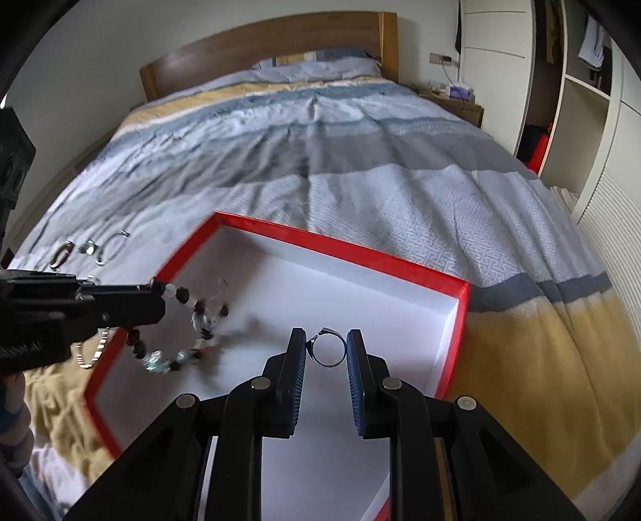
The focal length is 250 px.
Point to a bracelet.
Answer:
[176,325]

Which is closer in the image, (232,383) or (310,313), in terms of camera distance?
(232,383)

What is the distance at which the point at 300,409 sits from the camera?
0.132 m

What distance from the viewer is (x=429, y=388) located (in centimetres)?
12.1

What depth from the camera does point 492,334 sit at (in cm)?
13.3

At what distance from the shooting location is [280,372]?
0.085 meters

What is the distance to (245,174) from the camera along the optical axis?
30.9 cm

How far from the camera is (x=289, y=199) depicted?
0.255m

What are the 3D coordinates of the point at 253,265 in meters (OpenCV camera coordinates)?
(-0.062, -0.007, 0.202)

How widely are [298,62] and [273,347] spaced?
160.4 cm

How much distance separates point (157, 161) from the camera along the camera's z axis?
0.454 m

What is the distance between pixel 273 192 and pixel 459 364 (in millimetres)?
247

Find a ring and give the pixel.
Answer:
[329,352]

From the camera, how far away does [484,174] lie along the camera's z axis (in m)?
0.261

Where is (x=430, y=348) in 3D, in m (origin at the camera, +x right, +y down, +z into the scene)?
(0.066, 0.048, 0.142)

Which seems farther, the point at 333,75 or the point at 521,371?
the point at 333,75

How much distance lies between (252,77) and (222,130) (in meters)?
0.878

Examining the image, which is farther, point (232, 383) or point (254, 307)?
point (254, 307)

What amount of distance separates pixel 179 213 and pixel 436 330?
311 millimetres
